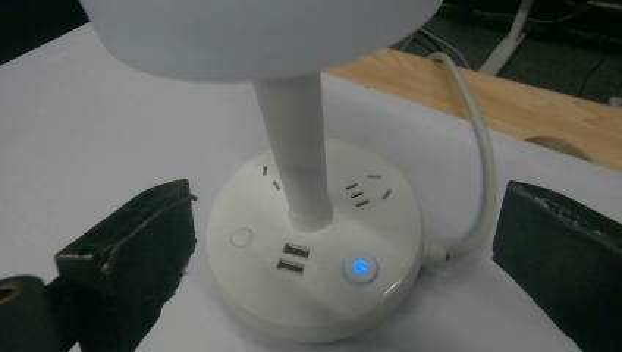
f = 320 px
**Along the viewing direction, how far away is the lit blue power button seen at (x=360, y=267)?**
about 15.0 centimetres

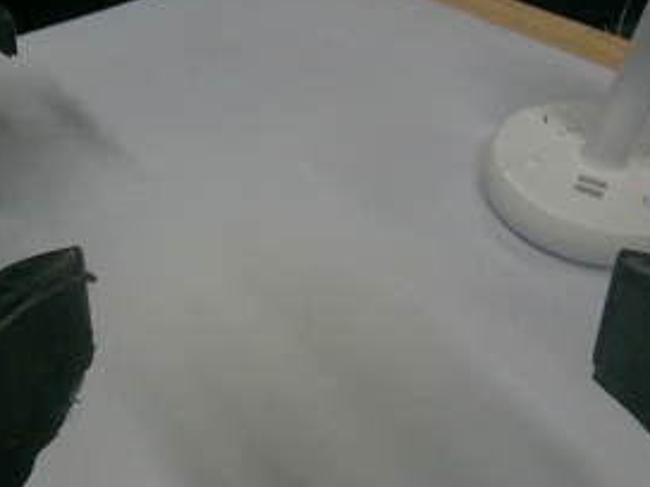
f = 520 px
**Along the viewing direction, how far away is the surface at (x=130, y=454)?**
about 20.9 centimetres

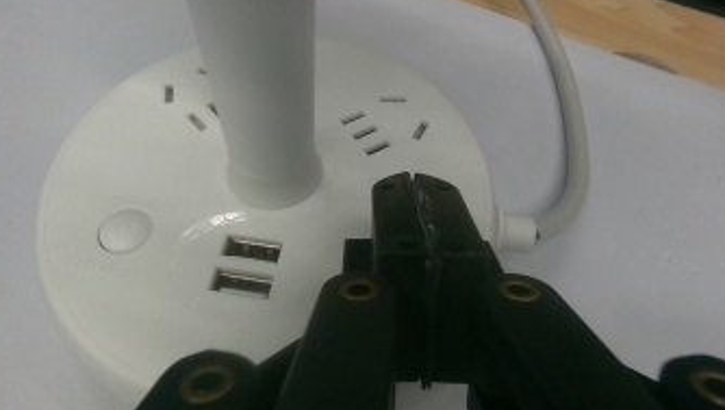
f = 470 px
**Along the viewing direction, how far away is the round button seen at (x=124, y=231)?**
about 11.1 centimetres

